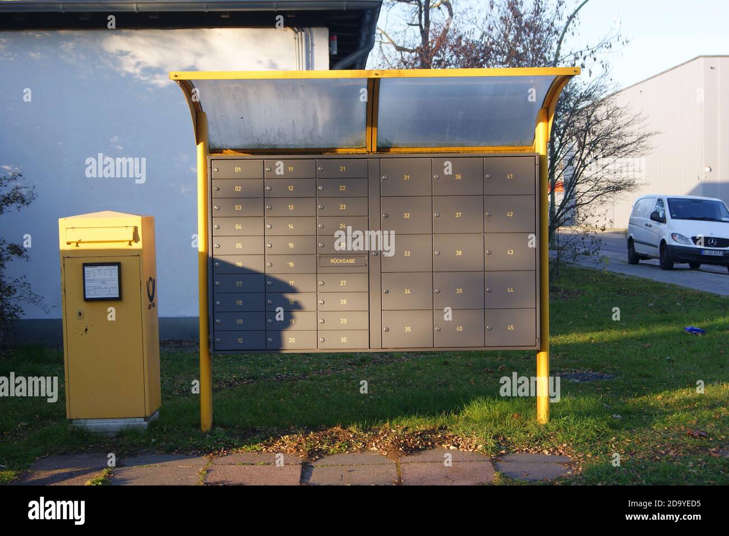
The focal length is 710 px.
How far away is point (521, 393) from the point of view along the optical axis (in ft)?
21.7

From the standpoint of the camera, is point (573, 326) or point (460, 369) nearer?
point (460, 369)

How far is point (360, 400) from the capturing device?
654cm

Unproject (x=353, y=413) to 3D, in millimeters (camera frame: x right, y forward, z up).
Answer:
(-98, 6074, -1245)

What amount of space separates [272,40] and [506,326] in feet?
19.1

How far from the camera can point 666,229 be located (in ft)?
59.0

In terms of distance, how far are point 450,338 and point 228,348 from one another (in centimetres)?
174

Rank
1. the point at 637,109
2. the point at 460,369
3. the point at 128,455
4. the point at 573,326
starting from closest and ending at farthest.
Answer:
the point at 128,455 < the point at 460,369 < the point at 573,326 < the point at 637,109

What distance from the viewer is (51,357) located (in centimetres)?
883

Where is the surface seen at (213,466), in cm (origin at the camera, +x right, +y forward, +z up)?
(-104, 492, -137)

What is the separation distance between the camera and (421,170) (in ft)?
18.2

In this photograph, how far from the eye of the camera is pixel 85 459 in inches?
203

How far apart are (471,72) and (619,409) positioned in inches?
124

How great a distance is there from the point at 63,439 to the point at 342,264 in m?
2.55

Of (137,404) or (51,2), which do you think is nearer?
(137,404)

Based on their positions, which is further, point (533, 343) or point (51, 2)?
point (51, 2)

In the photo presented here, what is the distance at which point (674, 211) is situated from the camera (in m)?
18.3

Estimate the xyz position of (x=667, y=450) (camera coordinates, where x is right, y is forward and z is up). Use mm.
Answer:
(2171, 5105, -1312)

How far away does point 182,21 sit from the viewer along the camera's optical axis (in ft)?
30.8

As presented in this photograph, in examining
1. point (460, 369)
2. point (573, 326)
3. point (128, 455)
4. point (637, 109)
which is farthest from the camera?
point (637, 109)

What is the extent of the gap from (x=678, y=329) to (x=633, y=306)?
2.29 meters

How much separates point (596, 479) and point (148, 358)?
3.43 meters

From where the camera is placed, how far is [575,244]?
14.8 metres
